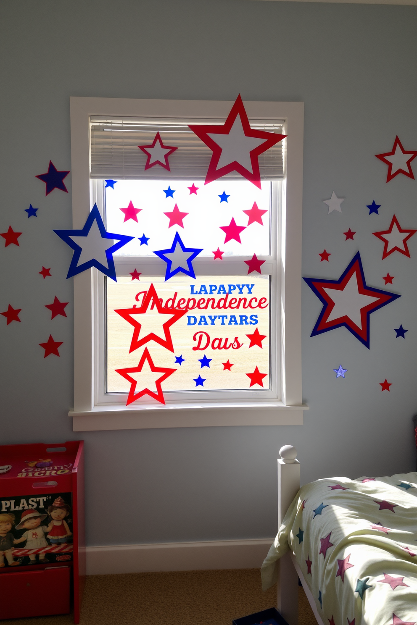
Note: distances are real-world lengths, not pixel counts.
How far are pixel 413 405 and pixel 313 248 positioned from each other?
954 mm

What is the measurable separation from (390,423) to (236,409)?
0.80 m

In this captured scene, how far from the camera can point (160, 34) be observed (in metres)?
2.04

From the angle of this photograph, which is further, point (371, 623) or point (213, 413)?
point (213, 413)

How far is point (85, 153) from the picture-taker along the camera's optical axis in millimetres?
2039

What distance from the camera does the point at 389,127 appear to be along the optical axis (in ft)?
7.12

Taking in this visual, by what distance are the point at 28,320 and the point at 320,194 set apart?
153 centimetres

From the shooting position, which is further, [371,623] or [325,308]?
[325,308]

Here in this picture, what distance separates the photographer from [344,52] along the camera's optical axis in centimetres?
212

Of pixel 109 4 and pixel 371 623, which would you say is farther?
pixel 109 4

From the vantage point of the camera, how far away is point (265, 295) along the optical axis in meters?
2.26

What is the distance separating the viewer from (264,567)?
65.2 inches

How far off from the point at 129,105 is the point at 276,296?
114cm

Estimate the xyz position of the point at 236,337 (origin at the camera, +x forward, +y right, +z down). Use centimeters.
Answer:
(226, 14, 13)

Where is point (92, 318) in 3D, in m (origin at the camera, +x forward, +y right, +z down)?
(2.11, -0.56, 0.03)

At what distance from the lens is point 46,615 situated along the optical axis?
1832 mm

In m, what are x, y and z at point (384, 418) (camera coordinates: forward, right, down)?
(2.24, 0.89, 0.54)

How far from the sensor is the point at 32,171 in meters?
2.04

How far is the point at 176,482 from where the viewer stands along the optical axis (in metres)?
2.16

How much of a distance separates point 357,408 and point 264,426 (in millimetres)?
488

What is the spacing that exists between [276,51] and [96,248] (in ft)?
4.16
